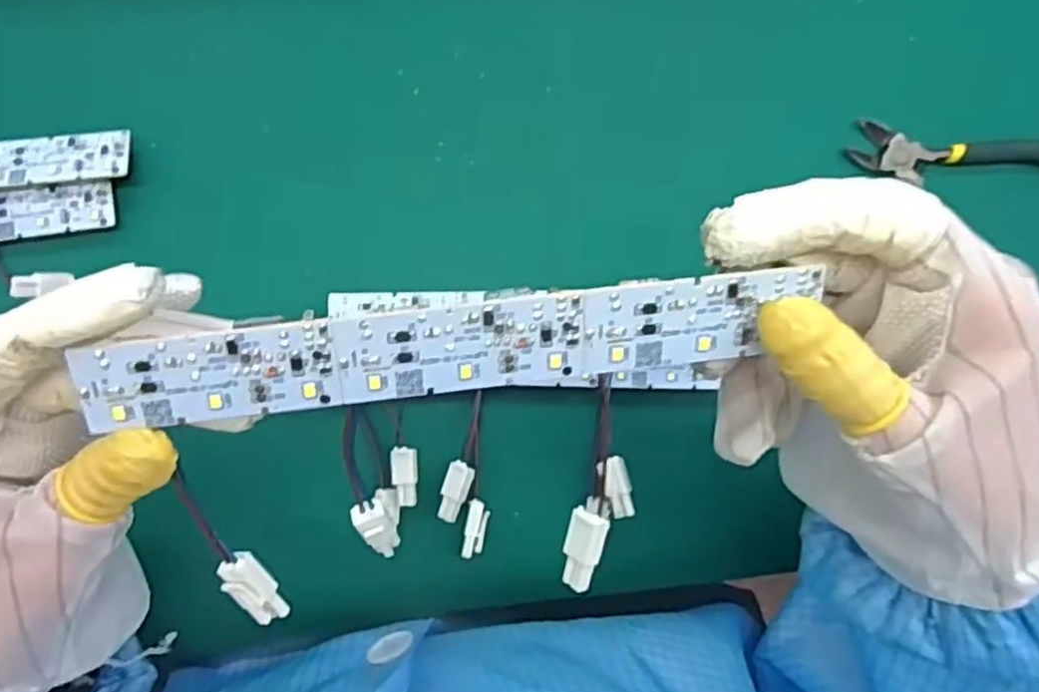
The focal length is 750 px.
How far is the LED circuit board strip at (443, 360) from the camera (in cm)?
19.4
